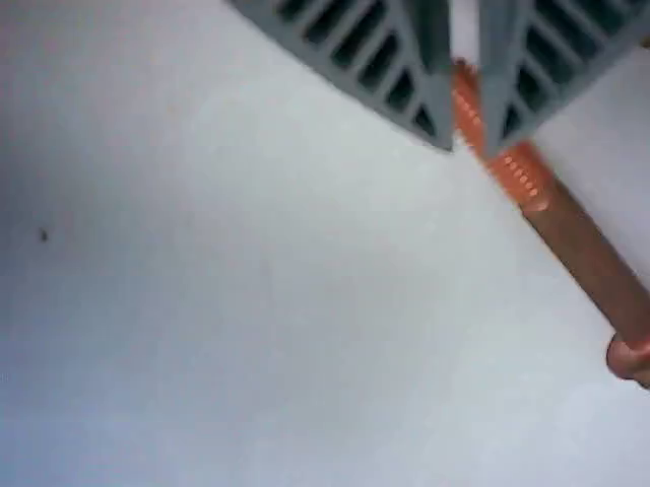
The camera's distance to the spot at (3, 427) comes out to 0.164 meters.
